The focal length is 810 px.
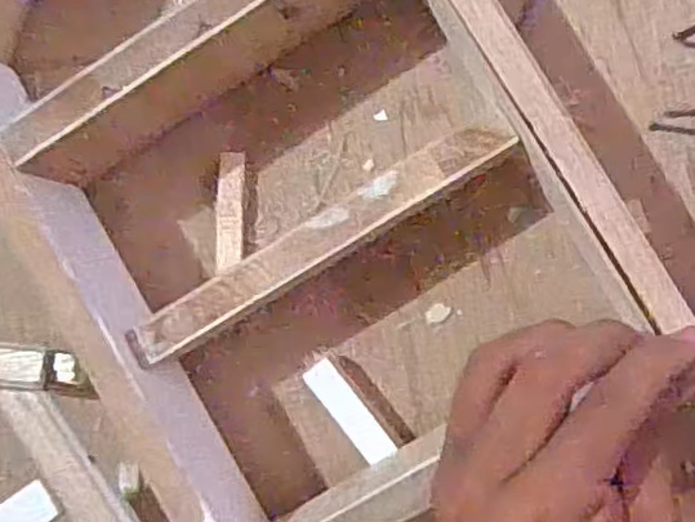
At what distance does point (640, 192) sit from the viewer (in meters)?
0.360

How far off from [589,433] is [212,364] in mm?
187

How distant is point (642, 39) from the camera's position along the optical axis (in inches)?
13.99

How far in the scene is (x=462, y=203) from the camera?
0.371 meters

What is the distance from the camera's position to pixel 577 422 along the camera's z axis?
0.263 meters

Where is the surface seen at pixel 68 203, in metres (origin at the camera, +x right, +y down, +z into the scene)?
(-0.125, -0.026, 0.369)

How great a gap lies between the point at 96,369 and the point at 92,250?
5.5 centimetres

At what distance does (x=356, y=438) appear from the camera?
368 millimetres

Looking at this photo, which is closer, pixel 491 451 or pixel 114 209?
pixel 491 451

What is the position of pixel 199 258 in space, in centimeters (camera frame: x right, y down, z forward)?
(-7.1, -0.1, 39.5)

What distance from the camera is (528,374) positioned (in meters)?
0.272

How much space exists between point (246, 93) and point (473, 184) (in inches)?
4.40

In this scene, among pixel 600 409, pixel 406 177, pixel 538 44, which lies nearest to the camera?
pixel 600 409

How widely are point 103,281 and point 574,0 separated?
9.48 inches

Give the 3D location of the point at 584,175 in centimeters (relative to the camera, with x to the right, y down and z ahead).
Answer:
(8.9, -3.2, 30.4)

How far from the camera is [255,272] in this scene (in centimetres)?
33.6

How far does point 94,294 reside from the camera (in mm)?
341

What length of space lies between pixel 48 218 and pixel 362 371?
6.06 inches

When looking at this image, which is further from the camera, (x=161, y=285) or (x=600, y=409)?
(x=161, y=285)

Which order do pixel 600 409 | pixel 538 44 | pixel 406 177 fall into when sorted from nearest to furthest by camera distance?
pixel 600 409 → pixel 406 177 → pixel 538 44

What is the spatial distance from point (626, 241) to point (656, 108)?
88mm

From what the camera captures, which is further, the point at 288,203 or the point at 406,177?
the point at 288,203

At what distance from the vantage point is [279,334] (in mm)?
385
